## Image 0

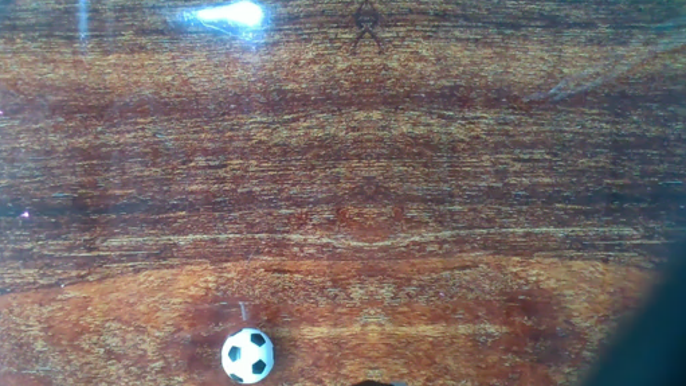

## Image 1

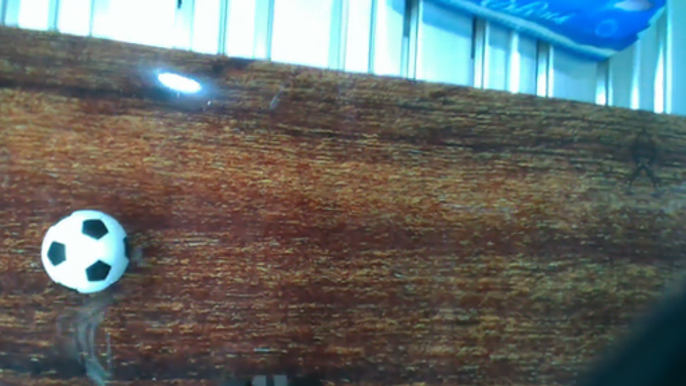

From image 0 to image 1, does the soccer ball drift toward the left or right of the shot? left
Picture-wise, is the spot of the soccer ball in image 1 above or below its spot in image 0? above
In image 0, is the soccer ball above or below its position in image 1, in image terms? below
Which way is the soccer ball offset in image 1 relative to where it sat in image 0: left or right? left
